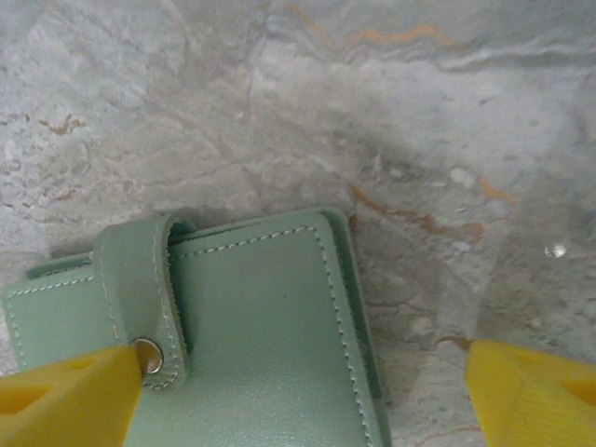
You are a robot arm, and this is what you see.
1. Would packing the snap at (146, 354) away shrink the tally of items left of the gripper in the camera's view?
yes
2. From the camera's view, which way, left or right, would the snap at (146, 354) need to slide to meet the gripper?
right
